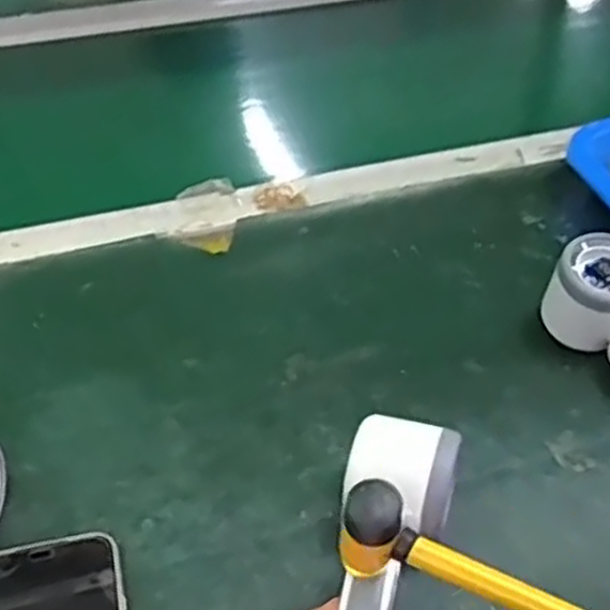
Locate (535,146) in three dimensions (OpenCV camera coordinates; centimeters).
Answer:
(19.3, -12.7, 71.3)

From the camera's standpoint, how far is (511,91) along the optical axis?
59.65 inches

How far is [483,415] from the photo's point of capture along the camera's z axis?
49.5 centimetres

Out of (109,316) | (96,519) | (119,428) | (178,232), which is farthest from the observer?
(178,232)

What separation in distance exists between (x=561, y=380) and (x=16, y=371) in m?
0.35

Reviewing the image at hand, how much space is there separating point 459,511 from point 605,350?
15.4 centimetres

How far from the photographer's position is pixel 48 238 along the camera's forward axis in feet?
2.04

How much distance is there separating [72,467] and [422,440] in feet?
0.69

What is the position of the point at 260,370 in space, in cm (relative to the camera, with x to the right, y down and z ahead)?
(-2.9, 4.5, 53.6)

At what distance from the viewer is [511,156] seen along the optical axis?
27.98 inches

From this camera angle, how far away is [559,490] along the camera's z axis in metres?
0.45

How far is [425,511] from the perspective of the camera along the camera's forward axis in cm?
39.7

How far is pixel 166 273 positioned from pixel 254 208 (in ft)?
0.32

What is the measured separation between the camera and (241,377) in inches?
20.96

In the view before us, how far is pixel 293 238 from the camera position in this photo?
2.068 feet

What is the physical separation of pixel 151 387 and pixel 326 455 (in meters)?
0.13

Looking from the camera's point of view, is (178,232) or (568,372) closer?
(568,372)

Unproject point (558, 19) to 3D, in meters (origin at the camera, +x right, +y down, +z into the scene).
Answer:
(0.404, -0.439, 1.393)

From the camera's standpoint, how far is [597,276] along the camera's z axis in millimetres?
517

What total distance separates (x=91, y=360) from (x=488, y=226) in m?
0.31

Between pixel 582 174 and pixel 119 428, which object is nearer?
pixel 119 428

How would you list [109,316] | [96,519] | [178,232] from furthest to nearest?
[178,232]
[109,316]
[96,519]

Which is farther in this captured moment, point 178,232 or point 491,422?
point 178,232
